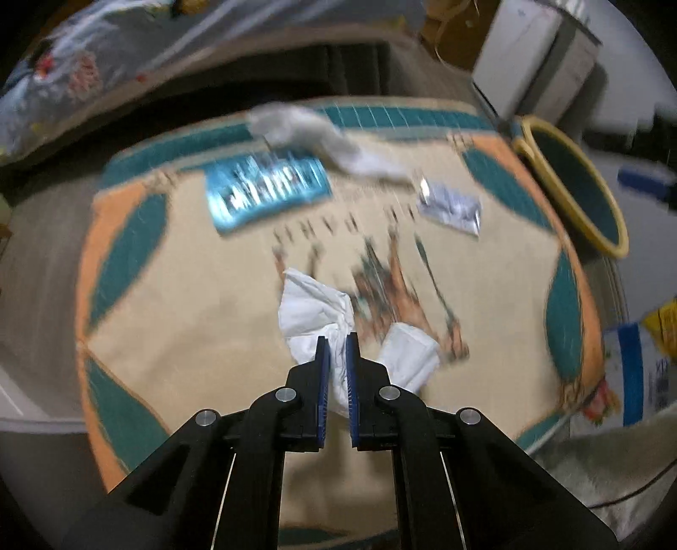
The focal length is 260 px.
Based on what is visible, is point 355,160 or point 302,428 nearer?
point 302,428

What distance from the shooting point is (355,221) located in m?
0.197

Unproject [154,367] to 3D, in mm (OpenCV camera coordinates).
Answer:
(-125, 59, 137)

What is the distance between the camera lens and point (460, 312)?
17.5 cm

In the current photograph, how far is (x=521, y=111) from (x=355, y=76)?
2.120 feet

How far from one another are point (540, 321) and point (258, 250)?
0.242 metres

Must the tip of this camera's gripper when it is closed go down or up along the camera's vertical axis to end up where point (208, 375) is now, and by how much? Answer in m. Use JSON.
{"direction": "down", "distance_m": 0.025}

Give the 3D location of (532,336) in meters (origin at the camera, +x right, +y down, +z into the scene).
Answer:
(0.163, 0.048, 0.171)

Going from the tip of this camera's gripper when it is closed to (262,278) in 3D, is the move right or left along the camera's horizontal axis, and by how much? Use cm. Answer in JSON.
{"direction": "left", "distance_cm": 5.2}

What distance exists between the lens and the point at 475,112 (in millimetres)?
286

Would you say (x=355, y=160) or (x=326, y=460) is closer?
(x=326, y=460)

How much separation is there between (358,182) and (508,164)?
203mm

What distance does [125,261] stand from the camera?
0.163 m

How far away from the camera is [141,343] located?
14.1cm

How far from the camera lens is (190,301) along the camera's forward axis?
0.522ft

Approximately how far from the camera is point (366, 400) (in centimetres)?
7.3

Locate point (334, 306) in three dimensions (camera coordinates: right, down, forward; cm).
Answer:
(-0.2, 1.3, 13.1)

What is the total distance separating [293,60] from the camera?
0.372 meters

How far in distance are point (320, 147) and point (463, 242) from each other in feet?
0.471

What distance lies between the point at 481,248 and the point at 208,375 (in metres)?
0.230

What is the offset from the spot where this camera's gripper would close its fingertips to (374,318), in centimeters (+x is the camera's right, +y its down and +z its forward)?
(2.4, -0.9, 3.9)

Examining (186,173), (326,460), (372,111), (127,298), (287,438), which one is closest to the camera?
(287,438)

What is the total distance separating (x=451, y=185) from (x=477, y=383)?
6.99 inches

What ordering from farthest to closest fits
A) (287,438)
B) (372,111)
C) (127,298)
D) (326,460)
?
(372,111) > (127,298) > (326,460) > (287,438)

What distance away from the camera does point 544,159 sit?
0.221m

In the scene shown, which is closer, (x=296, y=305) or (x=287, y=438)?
(x=287, y=438)

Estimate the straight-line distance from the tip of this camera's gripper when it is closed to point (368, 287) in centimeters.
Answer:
6.0
